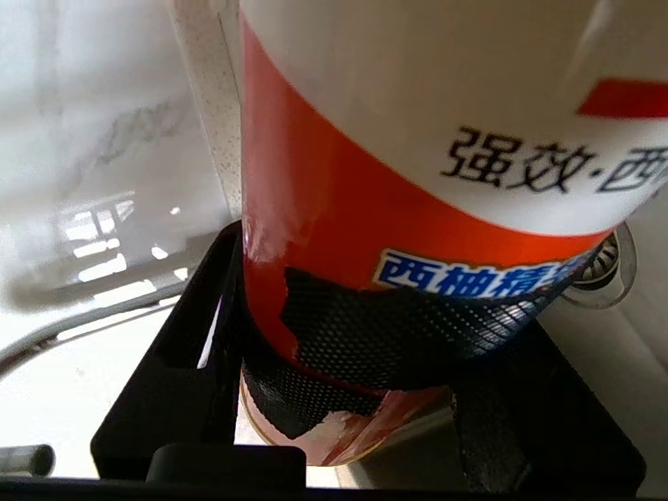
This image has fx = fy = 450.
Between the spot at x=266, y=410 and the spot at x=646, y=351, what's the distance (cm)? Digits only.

37.8

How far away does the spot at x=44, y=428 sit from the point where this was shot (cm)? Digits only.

51.4

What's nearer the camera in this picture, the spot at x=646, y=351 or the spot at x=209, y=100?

spot at x=646, y=351

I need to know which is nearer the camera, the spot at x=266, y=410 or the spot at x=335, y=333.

spot at x=335, y=333

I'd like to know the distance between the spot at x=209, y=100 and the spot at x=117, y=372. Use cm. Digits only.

33.9

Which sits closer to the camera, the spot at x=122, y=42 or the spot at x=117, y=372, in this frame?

spot at x=122, y=42

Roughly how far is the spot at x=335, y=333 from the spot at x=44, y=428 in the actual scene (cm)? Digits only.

59.3

